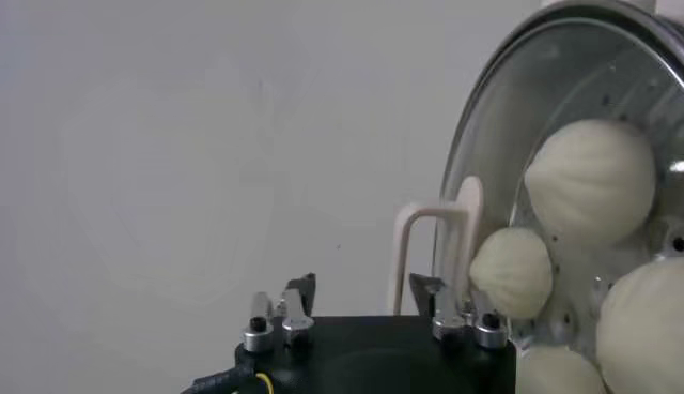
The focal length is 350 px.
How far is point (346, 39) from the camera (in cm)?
50.0
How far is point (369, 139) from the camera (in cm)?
51.2
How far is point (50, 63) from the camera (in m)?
0.513
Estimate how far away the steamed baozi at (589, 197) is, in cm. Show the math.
True size ≈ 7.1 cm
Opposite edges: (589, 120), (589, 243)
Size in the image = 243 - 120 = 123 px
Distance = focal length * true size / size in the image = 350 * 7.1 / 123 = 20.2 cm
